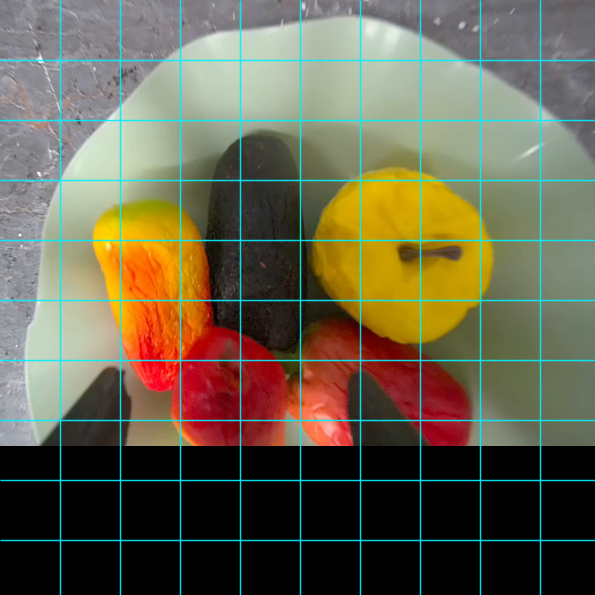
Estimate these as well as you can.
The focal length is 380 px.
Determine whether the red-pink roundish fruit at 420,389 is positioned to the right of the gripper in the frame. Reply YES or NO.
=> YES
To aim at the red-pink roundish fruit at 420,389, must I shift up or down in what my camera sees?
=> Needs to go down.
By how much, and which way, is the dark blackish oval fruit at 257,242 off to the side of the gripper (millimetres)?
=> Something like 7 mm to the right.
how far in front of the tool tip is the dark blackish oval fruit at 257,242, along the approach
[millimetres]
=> 68 mm forward.
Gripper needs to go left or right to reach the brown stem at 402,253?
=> Right for the brown stem at 402,253.
